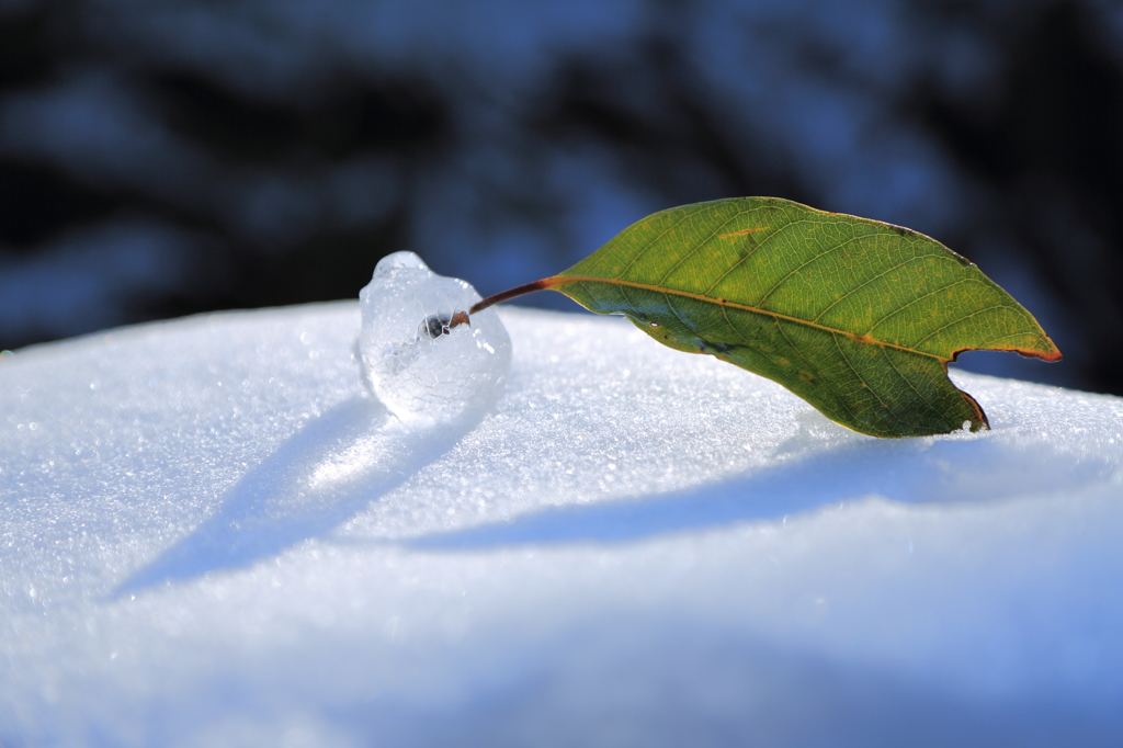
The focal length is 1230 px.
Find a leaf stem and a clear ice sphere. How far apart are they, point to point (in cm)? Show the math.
Leaf stem: at (513, 293), depth ≈ 19.7 cm
Clear ice sphere: at (430, 343), depth ≈ 21.4 cm
Offset in the image plane ≈ 1.7 cm
Depth offset = 21.4 − 19.7 = 1.7 cm
Straight-line distance = √(offset in the image plane² + depth offset²) = √(1.7² + 1.7²) = 2.4 cm
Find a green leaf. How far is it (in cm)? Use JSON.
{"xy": [809, 306], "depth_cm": 18.5}
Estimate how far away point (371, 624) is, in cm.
15.1
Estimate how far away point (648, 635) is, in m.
0.15
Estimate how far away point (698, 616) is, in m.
0.15
